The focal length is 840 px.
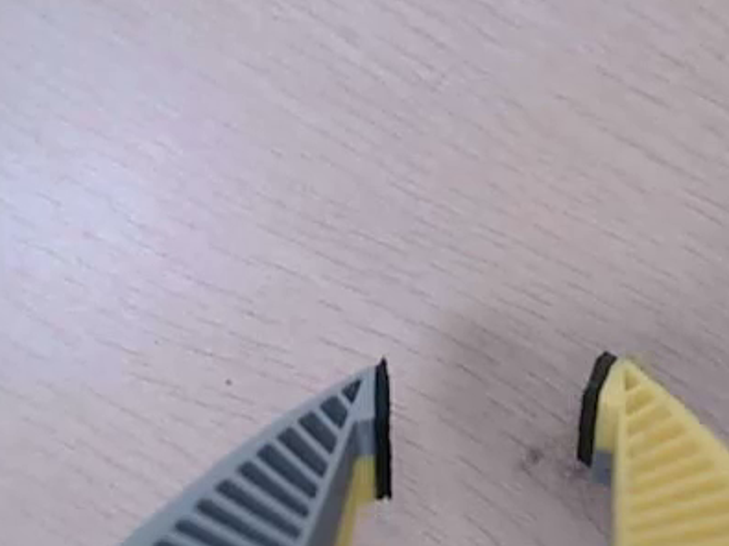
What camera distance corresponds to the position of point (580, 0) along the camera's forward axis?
12.6 cm

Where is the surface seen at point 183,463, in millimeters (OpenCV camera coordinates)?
(-31, 33, 148)

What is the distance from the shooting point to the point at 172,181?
138 mm

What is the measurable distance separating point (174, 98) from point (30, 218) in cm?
3.1

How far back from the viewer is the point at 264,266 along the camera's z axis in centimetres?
13.9

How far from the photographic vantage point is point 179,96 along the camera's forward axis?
135 mm

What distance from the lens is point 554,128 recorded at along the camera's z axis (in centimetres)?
13.0

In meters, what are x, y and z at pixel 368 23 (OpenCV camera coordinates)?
(0.001, -0.039, 0.130)

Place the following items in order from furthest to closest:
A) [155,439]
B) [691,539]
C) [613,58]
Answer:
[155,439] → [613,58] → [691,539]

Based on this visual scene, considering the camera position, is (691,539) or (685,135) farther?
(685,135)

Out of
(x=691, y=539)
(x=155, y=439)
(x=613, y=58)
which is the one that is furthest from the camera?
(x=155, y=439)

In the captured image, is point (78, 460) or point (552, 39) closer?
point (552, 39)

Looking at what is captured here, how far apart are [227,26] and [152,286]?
1.73 inches

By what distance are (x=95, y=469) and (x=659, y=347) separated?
98 mm

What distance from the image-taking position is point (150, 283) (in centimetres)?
14.2

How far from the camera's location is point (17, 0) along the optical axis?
13.5 cm

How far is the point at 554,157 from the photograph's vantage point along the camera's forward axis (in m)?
0.131

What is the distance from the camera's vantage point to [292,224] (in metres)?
0.137

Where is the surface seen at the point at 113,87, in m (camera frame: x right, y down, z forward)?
(-0.040, -0.029, 0.136)
